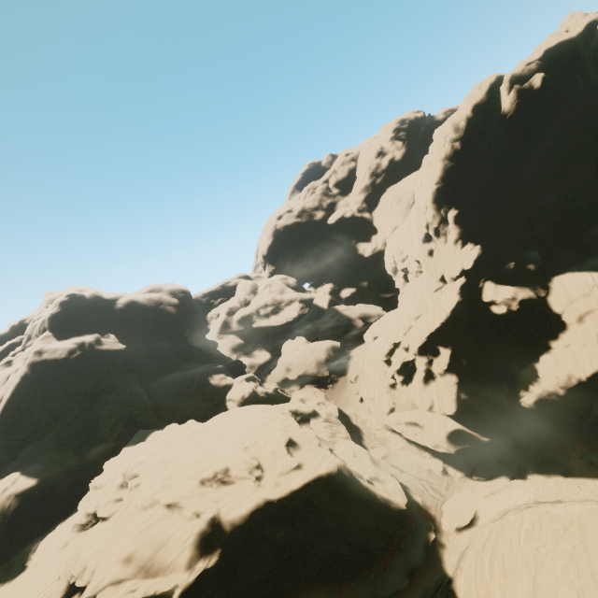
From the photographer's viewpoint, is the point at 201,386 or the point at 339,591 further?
the point at 201,386

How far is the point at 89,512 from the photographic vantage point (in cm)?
3125

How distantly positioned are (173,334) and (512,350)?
211ft

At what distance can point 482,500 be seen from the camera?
32.4m

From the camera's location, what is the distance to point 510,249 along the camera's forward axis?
1538 inches

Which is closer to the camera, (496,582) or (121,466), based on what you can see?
(496,582)

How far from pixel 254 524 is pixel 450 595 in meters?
17.8

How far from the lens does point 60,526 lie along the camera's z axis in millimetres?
33656

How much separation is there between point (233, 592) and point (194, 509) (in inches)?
270

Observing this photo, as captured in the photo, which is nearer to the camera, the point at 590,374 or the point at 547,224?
the point at 590,374

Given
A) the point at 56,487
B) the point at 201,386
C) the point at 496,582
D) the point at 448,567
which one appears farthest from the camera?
the point at 201,386

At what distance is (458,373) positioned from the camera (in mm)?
36750

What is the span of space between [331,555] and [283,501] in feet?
20.3

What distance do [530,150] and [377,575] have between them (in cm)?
4770

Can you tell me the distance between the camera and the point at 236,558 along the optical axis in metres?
24.8

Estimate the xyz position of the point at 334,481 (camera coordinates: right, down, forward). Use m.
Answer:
(3.62, 18.87, 30.89)

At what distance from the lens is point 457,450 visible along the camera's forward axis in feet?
119

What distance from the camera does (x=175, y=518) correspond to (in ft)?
83.1

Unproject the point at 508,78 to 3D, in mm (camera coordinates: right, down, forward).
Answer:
(24270, -25459, 34594)

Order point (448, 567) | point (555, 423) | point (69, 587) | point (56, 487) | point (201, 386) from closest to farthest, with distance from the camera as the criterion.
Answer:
point (69, 587) < point (448, 567) < point (555, 423) < point (56, 487) < point (201, 386)

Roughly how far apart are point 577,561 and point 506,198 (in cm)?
3727

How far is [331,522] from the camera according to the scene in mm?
28391

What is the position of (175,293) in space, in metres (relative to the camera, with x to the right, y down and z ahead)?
(-32.48, -1.35, 78.44)
